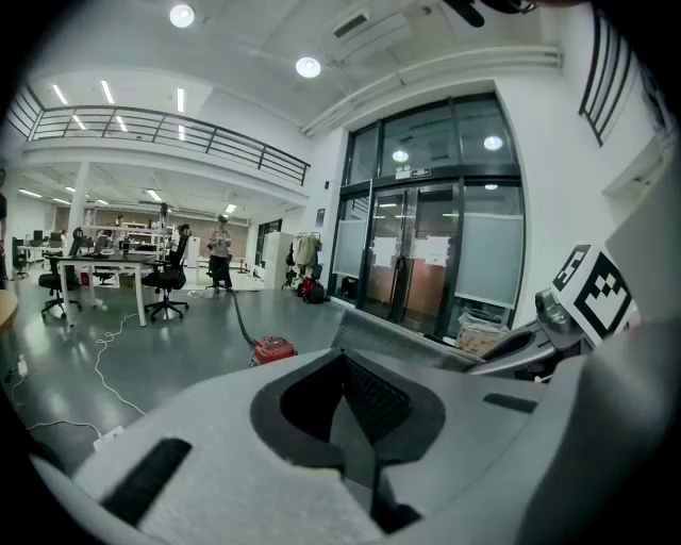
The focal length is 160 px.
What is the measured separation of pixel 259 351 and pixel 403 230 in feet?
9.144

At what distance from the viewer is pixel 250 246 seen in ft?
25.531

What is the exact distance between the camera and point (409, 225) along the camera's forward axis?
8.747 ft

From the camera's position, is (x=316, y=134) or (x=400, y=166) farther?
(x=316, y=134)

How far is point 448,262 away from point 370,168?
2.757m

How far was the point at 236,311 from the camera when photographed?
2.265m

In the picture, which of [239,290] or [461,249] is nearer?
[461,249]

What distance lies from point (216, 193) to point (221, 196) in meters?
0.355

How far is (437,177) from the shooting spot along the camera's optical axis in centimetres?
220.2

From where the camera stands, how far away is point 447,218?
2.215 metres

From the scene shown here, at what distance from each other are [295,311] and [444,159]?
12.681ft

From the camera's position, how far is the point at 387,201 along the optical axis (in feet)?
9.724

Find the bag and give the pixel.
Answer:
(484, 320)

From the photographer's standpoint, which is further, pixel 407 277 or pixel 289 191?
pixel 289 191

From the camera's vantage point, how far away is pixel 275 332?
188.1 centimetres

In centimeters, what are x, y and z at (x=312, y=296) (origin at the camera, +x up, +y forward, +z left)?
(-53.7, 337.8, 59.6)

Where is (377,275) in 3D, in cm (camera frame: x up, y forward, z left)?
(-7.3, 308.6, -72.5)

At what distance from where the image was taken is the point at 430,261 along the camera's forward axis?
2412 millimetres
